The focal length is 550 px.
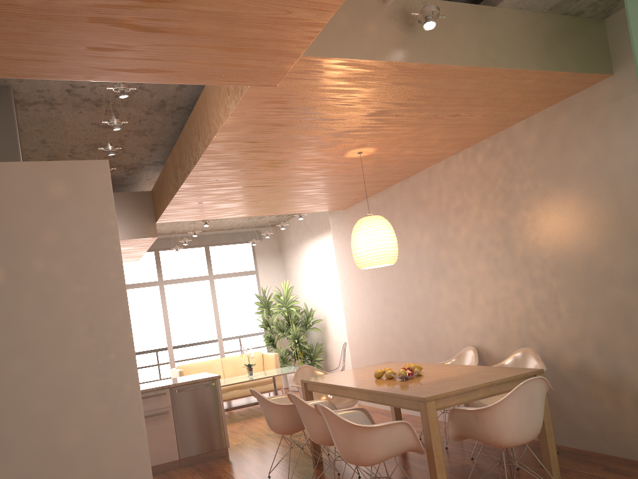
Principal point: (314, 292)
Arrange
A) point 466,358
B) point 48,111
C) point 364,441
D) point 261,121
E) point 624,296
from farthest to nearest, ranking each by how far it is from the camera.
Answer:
point 466,358 → point 48,111 → point 624,296 → point 261,121 → point 364,441

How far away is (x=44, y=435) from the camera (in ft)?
7.55

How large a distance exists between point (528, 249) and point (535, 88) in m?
1.42

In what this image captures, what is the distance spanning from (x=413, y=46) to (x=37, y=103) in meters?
2.99

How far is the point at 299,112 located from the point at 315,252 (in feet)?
22.2

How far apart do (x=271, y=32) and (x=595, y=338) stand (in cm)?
342

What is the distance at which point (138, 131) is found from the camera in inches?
208

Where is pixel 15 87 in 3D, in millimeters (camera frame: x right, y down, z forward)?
(-2197, -1504, 4032)

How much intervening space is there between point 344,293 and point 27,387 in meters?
6.00

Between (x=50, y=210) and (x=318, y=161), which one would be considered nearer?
(x=50, y=210)

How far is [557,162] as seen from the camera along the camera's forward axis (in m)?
4.41

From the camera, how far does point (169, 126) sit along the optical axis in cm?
525

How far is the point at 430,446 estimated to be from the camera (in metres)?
3.48

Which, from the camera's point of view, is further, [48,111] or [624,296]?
[48,111]

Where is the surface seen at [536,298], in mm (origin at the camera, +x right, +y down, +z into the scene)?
(1925, 47, 4774)

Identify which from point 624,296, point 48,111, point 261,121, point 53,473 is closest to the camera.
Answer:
point 53,473

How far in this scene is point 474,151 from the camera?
5.24 metres

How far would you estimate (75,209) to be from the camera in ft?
7.96

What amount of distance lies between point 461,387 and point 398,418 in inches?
84.5

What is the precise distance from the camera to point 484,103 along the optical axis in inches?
161

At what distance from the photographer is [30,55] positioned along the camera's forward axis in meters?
2.16

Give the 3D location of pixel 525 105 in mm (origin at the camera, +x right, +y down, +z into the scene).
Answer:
(1642, -1458, 4286)

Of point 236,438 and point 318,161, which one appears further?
point 236,438
